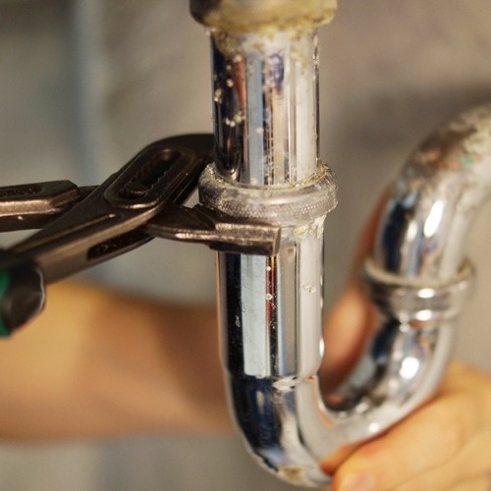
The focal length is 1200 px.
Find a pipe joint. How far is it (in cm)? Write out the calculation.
Location: (271, 198)
Edges: (199, 196), (336, 199)
Size in pixels = √((336 - 199)² + (199 - 196)²) = 137 px
True size ≈ 4.8 cm
Depth = focal length · true size / size in pixels = 1200 · 4.8 / 137 = 42.0 cm
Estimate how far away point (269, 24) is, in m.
0.397
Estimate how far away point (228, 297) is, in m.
0.449
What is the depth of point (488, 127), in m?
0.551
